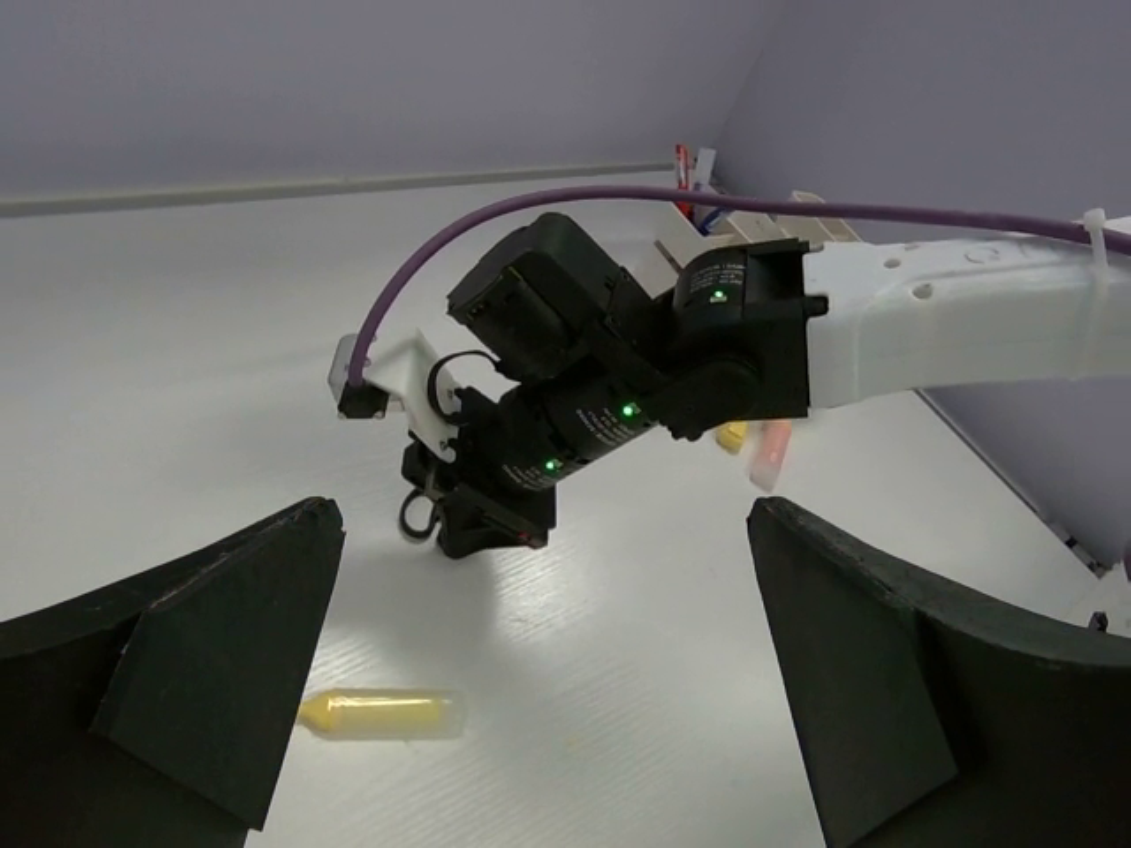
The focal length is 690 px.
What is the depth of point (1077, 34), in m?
0.640
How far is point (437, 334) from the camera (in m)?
0.607
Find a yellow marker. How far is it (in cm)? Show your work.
Pixel: (340, 714)
Edges: (380, 689), (380, 737)
Apparent size = 737 - 689 = 48 px
True size ≈ 2.6 cm
Distance = focal length · true size / apparent size = 690 · 2.6 / 48 = 37.4 cm
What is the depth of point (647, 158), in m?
0.962
